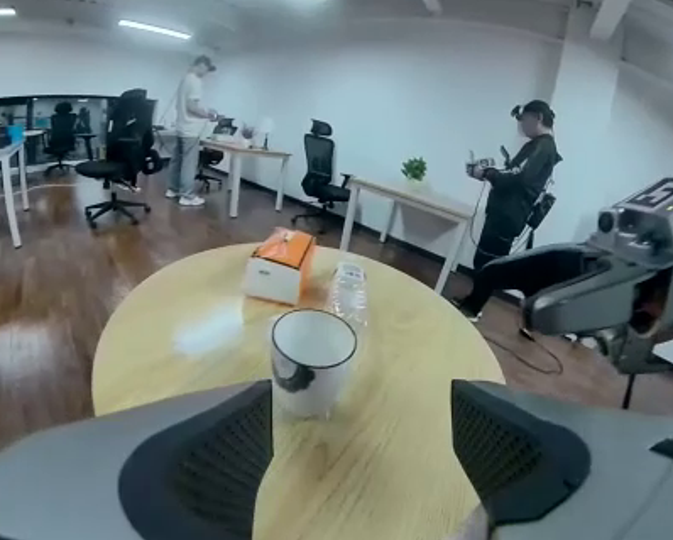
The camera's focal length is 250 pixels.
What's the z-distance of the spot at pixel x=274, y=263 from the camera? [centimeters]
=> 37.7 cm
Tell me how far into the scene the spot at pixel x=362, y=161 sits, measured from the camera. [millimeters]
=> 2948 mm
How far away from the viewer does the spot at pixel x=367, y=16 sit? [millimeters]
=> 2220 mm
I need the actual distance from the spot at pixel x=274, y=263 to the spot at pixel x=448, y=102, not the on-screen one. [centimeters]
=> 272.7 cm
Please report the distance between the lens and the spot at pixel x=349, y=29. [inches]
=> 95.3 in
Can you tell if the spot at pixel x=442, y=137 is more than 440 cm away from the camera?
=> nope
